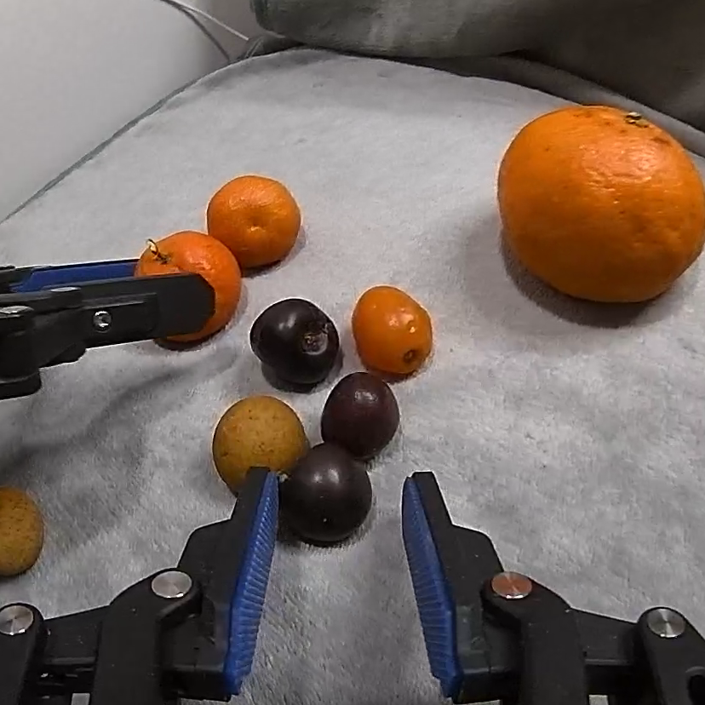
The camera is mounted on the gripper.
To make the large orange at (602,203)'s bounding box enclose the small oval orange fruit at (392,330) as well, do you extend it on the left or right side? left
Which way could the brownish round fruit at (259,441) slide in the image and risk hitting the small oval orange fruit at (392,330), right or left? right
If the length of the large orange at (602,203) is found by multiplying the length of the small oval orange fruit at (392,330) by some factor, would a factor bigger than 1 be wrong? no
If you swept your eyes down from the top edge of the picture, which of the dark plum or the large orange at (602,203) would you come to first? the large orange
If the arm was aimed at the large orange at (602,203) but stopped at the dark plum, on which side of its target did it miss, right or left? left
If the gripper ignored the item closer to the image's bottom edge, which of the small oval orange fruit at (392,330) or the large orange at (602,203) would it pick? the large orange
